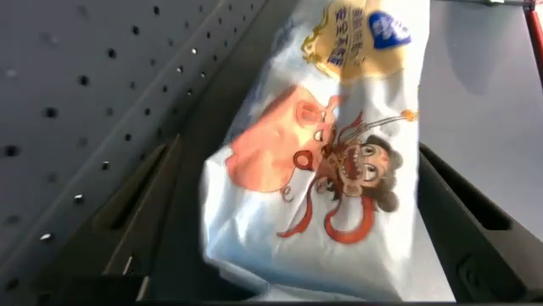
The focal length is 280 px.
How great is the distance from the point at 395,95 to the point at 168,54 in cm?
20.3

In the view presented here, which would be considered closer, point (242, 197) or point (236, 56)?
point (242, 197)

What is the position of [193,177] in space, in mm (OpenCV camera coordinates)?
(-63, 16, 228)

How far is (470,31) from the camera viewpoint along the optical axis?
0.275 m

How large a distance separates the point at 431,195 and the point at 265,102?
0.069 m

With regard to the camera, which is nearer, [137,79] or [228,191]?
[228,191]

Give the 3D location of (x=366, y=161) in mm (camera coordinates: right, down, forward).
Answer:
(28, 1, 82)

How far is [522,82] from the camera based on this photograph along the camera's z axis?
227 mm

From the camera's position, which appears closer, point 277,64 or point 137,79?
point 277,64

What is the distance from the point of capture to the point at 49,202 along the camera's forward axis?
166mm

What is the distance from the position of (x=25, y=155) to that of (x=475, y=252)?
0.204 m

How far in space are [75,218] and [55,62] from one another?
9.5cm

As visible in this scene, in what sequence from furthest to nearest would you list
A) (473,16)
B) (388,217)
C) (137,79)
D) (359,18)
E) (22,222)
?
(473,16) → (137,79) → (22,222) → (359,18) → (388,217)

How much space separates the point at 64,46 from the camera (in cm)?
16.0

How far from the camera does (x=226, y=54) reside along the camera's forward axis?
0.311 metres

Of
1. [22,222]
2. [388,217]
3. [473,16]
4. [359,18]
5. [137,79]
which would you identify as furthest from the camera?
[473,16]

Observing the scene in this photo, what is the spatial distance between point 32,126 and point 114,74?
60 millimetres

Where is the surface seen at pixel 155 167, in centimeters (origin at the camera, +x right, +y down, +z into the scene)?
(-4.2, 0.4, 10.4)

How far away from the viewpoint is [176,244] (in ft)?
0.649

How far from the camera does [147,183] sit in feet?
0.316

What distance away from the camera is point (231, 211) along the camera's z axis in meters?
0.084

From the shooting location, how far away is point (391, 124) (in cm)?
8.7

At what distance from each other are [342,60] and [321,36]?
0.076ft
